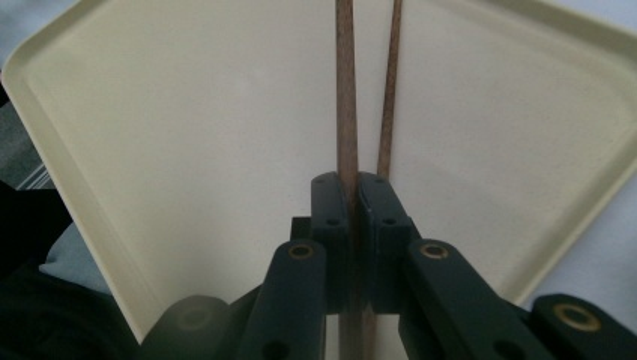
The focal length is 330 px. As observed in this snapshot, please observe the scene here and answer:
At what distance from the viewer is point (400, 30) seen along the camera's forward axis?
20.1cm

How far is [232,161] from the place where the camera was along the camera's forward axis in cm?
19.2

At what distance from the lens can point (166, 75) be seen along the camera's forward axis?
0.769 feet

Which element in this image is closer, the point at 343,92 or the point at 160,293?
the point at 343,92

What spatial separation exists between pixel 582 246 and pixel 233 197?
0.166m

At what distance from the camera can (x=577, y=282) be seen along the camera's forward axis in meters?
0.132

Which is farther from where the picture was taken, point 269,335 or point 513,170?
point 513,170

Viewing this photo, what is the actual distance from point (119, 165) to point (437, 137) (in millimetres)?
196

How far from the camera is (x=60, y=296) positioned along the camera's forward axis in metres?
0.246

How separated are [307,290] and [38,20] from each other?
39.9 centimetres

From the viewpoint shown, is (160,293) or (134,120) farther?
(134,120)

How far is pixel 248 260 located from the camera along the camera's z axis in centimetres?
16.6

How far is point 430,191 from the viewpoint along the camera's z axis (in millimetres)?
159

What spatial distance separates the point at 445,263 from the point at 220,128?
17.0 centimetres

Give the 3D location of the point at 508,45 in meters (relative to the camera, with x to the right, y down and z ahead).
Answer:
(0.106, -0.074, 0.180)

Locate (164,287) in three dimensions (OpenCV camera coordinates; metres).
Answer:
(-0.080, 0.056, 0.170)

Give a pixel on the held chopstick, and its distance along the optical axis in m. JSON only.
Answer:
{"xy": [346, 90], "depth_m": 0.120}

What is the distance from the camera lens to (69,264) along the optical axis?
0.286 m
